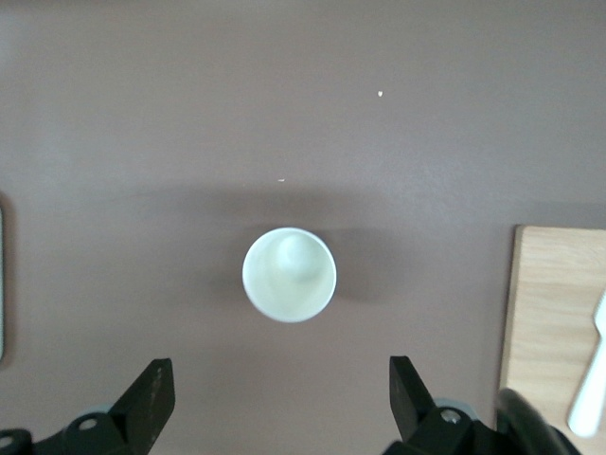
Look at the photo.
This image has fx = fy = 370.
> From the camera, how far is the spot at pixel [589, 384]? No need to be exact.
Roughly 34 cm.
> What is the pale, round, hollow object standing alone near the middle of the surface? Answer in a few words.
A cup
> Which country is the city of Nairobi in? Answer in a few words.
Kenya
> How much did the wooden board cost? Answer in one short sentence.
I can't tell the board's price from the photo.
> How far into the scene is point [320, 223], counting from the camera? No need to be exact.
Somewhere near 37 cm.
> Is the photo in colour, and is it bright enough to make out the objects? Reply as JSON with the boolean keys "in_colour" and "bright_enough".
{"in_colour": true, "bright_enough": true}
